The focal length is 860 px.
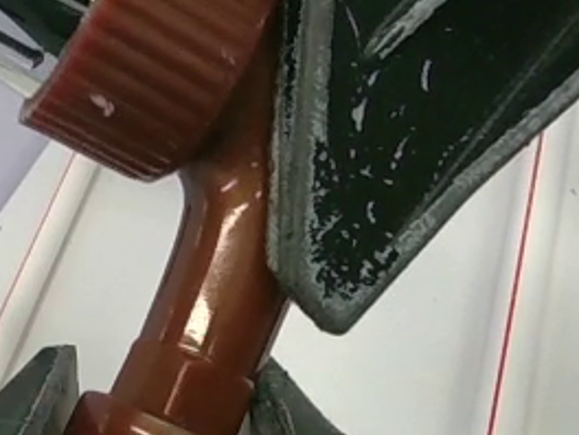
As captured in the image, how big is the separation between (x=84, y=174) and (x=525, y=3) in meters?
0.655

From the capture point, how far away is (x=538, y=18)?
13.3 centimetres

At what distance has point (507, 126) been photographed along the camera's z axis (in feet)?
0.420

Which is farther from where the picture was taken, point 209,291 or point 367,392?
point 367,392

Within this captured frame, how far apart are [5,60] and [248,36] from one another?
31 millimetres

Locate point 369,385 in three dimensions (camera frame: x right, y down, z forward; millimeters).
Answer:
(47, 101, 521)

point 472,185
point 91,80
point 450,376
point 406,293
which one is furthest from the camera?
point 406,293

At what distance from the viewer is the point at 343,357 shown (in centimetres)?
53.9

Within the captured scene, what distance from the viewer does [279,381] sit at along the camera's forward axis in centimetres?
12.6

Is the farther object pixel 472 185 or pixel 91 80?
pixel 472 185

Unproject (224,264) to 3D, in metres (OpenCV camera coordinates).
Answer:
(-0.009, 0.006, 0.115)

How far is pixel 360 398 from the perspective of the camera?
1.698 feet

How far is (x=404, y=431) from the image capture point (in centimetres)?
49.5

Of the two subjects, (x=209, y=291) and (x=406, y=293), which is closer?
(x=209, y=291)

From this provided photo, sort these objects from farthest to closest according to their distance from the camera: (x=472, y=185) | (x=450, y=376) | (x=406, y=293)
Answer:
(x=406, y=293)
(x=450, y=376)
(x=472, y=185)

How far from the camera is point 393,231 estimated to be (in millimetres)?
121

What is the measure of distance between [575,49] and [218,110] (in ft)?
0.178

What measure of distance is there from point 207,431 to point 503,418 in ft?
1.284

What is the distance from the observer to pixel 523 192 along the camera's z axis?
56.2cm

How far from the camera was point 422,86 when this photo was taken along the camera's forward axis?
0.405 ft

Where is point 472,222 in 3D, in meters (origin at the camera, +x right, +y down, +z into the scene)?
(0.113, 0.004, 0.564)

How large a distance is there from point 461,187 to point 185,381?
4.8 cm
